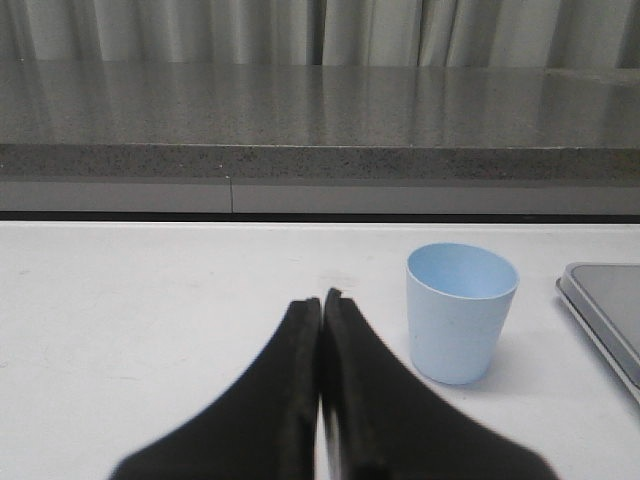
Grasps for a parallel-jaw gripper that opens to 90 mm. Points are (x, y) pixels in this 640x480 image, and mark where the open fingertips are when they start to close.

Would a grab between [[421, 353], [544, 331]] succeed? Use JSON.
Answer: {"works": false, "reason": "slips"}

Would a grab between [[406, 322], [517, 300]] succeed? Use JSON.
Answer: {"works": true}

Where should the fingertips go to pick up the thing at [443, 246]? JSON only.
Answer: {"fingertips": [[393, 290], [522, 316]]}

